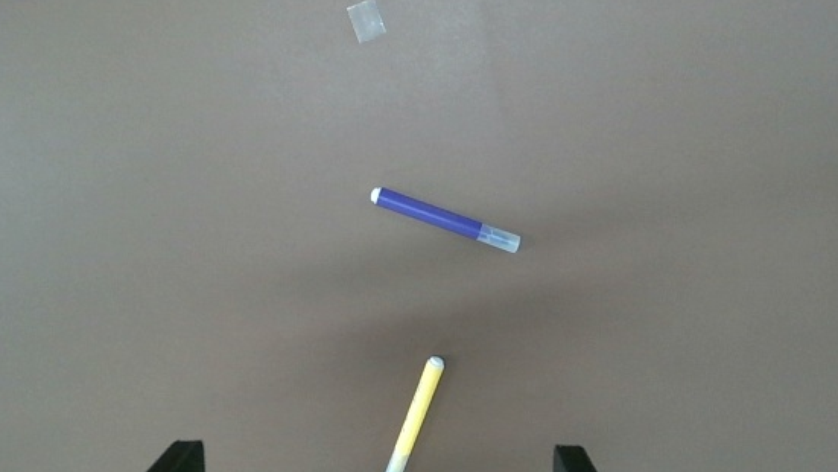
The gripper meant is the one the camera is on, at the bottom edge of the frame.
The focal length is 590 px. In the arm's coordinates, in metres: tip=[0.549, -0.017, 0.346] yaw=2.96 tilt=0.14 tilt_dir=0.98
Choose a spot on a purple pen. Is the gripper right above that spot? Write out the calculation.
Purple pen: at (447, 216)
Spot straight below the gripper: (428, 219)
Offset right in the image ≈ 0.016 m
Offset up in the image ≈ 0.001 m
Image right, in the arm's axes = (cos(yaw), sin(yaw)) = (cos(2.96), sin(2.96)) = (-0.984, 0.181)
Image up, in the arm's axes = (-sin(yaw), cos(yaw)) = (-0.181, -0.984)
Move = offset right × image right + offset up × image up = 0.016 × (-0.984, 0.181) + 0.001 × (-0.181, -0.984) = (-0.016, 0.002) m
Target = tip + move = (0.549, -0.017) + (-0.016, 0.002) = (0.533, -0.015) m
Length of the move = √((-0.016)² + 0.002²) = 0.016 m
Lined up (within 0.02 m)? 0.016 < 0.02, so yes
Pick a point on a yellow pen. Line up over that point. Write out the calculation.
Yellow pen: at (414, 422)
Spot straight below the gripper: (428, 219)
Offset right in the image ≈ -0.017 m
Offset up in the image ≈ -0.186 m
Image right, in the arm's axes = (cos(yaw), sin(yaw)) = (cos(2.96), sin(2.96)) = (-0.984, 0.181)
Image up, in the arm's axes = (-sin(yaw), cos(yaw)) = (-0.181, -0.984)
Move = offset right × image right + offset up × image up = -0.017 × (-0.984, 0.181) + (-0.186) × (-0.181, -0.984) = (0.050, 0.180) m
Target = tip + move = (0.549, -0.017) + (0.050, 0.180) = (0.599, 0.163) m
Length of the move = √(0.050² + 0.180²) = 0.187 m
Already lined up (within 0.02 m)? 0.187 ≥ 0.02, so no
